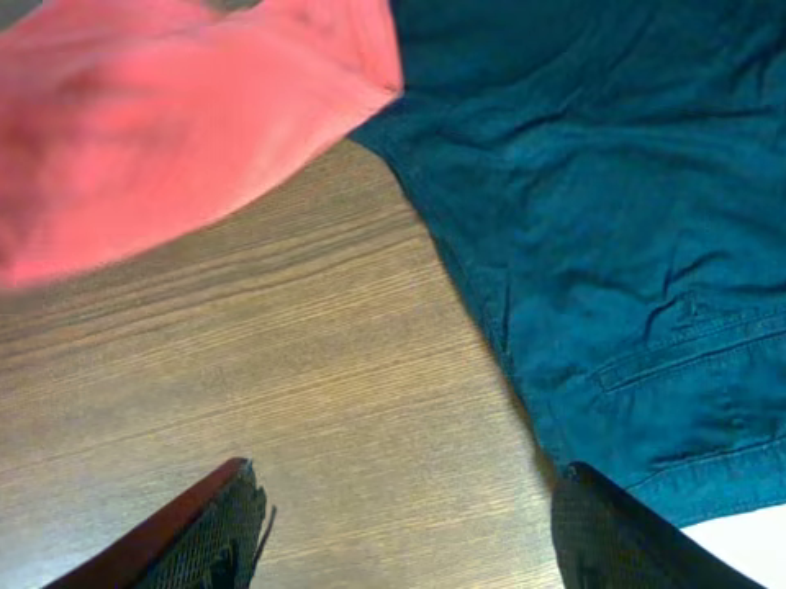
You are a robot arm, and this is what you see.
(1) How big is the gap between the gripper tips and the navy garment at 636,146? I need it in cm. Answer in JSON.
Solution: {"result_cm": 29.0}
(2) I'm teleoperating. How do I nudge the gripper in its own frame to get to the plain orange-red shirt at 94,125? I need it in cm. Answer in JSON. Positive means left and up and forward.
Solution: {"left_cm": 20.4, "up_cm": 2.8, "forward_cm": 28.5}
